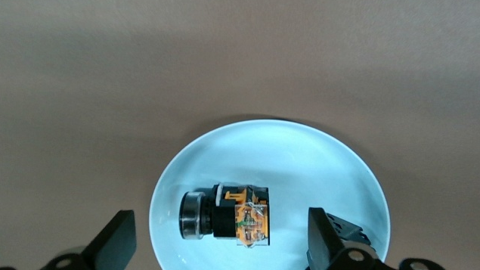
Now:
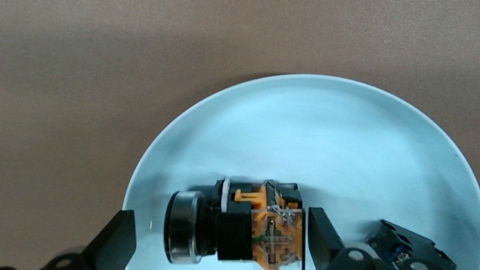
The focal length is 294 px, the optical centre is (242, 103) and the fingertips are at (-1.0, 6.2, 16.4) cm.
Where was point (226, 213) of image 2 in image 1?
[219, 206]
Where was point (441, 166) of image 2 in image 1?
[364, 179]
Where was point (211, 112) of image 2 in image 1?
[210, 140]
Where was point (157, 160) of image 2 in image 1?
[174, 171]
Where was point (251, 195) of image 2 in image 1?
[236, 195]
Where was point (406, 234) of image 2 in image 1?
[341, 222]
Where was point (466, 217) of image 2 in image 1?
[379, 212]
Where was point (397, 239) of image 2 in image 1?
[333, 225]
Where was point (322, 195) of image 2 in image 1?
[285, 195]
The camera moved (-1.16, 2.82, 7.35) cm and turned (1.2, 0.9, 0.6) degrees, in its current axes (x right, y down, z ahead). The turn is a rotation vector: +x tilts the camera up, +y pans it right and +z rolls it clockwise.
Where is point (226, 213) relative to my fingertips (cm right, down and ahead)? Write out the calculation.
In image 1: (219, 206)
Lens distortion: small
With the camera's turn undone = (219, 206) rotated by (-1.2, -0.9, -0.6) degrees = (215, 213)
Disparity in x = 215 − 226 = -11 px
Pixels from centre = 215 − 242 = -27 px
Depth = (focal length × move right − pixels from centre × move ahead) ÷ disparity = (294 × (-1.16) − (-27) × 7.35) ÷ (-11) = (-341.04 − (-198.45)) ÷ (-11) = -142.59 ÷ (-11) = 13.0 cm
Right of the camera = (x − centre x) × depth ÷ focal length = (226 − 242) × 13.0 ÷ 294 = -0.7 cm
Down from the camera = (y − centre y) × depth ÷ focal length = (213 − 103) × 13.0 ÷ 294 = 4.9 cm
Offset = (right, down, depth) − fingertips = (-0.7, 4.9, 13.0) − (-1.0, 6.2, 16.4) = (0.3, -1.3, -3.4) cm
Would the fingertips close on that exact spot? maybe
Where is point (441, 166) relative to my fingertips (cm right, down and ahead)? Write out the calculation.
In image 1: (364, 179)
Lens distortion: small
With the camera's turn undone = (364, 179) rotated by (-1.2, -0.9, -0.6) degrees = (360, 184)
Disparity in x = 360 − 441 = -81 px
Pixels from centre = 360 − 242 = 118 px
Depth = (focal length × move right − pixels from centre × move ahead) ÷ disparity = (294 × (-1.16) − 118 × 7.35) ÷ (-81) = (-341.04 − 867.3) ÷ (-81) = -1208.34 ÷ (-81) = 14.9 cm
Right of the camera ≈ 10.3 cm
Down from the camera ≈ 3.2 cm
Offset = (right, down, depth) − fingertips = (10.3, 3.2, 14.9) − (-1.0, 6.2, 16.4) = (11.3, -3.0, -1.5) cm
Would the fingertips close on that exact spot? no
